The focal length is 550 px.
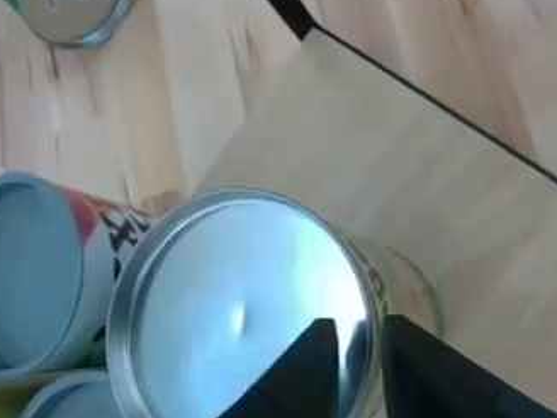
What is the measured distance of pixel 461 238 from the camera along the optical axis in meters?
0.201

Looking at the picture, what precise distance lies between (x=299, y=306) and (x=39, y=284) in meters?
0.095

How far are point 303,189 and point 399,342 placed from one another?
0.473ft

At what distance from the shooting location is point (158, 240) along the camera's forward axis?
0.138 metres

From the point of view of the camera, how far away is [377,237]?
0.703ft

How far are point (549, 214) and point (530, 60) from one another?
0.300 feet

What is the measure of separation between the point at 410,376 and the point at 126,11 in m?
0.325

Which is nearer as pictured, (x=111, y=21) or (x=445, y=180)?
(x=445, y=180)

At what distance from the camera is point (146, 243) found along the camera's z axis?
0.139m

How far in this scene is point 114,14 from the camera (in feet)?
1.136

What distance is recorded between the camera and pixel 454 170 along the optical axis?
0.207m

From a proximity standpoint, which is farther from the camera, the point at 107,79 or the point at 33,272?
the point at 107,79

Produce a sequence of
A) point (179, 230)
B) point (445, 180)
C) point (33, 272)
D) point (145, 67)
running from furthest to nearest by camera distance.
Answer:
point (145, 67)
point (445, 180)
point (33, 272)
point (179, 230)

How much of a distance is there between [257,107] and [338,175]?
0.051 m

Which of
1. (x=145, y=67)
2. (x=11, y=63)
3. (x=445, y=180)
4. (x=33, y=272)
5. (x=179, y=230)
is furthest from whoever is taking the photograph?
(x=11, y=63)

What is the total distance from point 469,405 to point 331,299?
0.185 ft

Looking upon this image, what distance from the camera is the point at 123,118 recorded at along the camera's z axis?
1.106 feet

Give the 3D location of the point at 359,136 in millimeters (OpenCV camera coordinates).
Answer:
(33, -29, 226)

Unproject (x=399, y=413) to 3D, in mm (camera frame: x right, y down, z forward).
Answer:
(20, 34, 88)

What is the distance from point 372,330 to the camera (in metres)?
0.116

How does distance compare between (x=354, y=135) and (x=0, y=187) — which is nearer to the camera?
(x=0, y=187)

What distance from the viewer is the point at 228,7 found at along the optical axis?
321 millimetres

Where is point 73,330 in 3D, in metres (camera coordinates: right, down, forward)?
(-0.062, 0.037, 0.168)
